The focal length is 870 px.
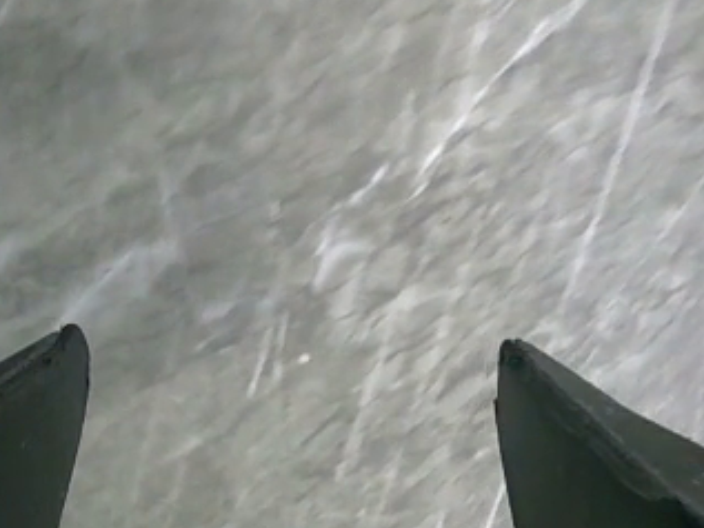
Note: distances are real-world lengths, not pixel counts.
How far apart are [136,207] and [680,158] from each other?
0.898ft

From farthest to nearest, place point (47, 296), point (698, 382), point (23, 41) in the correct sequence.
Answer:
point (698, 382), point (47, 296), point (23, 41)

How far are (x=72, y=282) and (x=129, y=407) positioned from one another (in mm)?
46

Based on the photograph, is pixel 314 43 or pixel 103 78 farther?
pixel 314 43

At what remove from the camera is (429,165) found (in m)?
0.300

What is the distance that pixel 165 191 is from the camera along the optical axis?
23.7 cm

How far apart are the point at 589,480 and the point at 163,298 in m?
0.170

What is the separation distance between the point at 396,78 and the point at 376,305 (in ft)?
0.260

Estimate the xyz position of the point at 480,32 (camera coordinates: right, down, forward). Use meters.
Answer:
(0.043, -0.078, 0.294)

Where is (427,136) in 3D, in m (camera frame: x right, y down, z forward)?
(0.025, -0.043, 0.295)

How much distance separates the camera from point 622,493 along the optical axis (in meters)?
0.088

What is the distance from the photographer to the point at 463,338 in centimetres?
34.5

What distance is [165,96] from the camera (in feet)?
0.745

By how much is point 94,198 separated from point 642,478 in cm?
17.2

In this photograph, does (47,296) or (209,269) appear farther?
(209,269)

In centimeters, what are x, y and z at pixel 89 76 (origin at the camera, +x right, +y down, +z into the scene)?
(-6.5, -4.6, 21.2)

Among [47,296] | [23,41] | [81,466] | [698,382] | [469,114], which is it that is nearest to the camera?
[23,41]

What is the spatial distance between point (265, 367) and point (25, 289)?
0.088 meters

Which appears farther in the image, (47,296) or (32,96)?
(47,296)

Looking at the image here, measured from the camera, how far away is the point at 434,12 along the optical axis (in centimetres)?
27.8

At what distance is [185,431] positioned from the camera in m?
0.270

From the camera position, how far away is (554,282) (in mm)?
373

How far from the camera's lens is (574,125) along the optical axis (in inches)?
13.56
